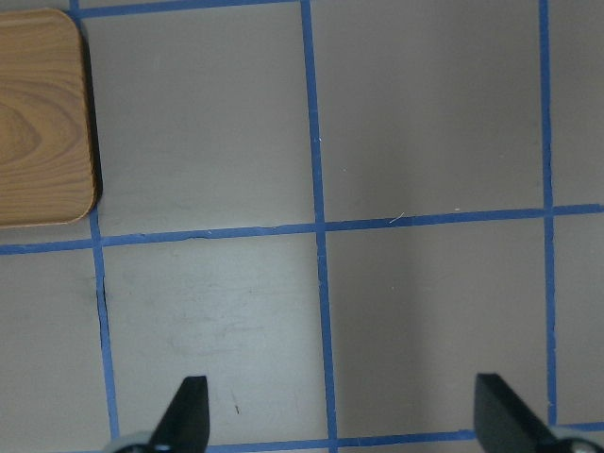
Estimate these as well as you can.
finger-to-tray at [43, 122] gap (mm):
449
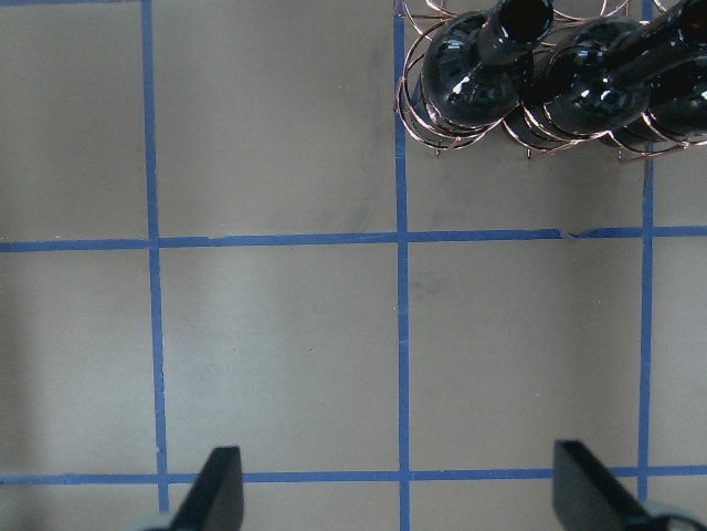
finger-to-bottles at [476, 76] gap (mm):
234
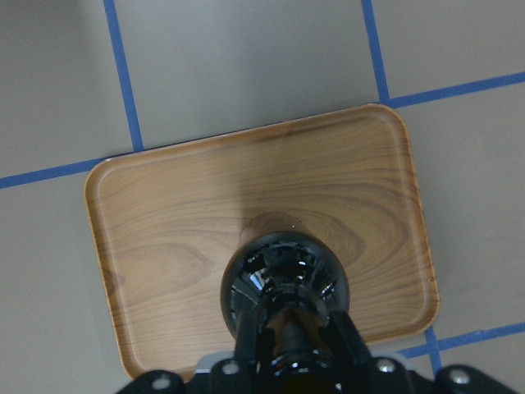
finger-to-bottle at [283, 283] gap (mm):
30
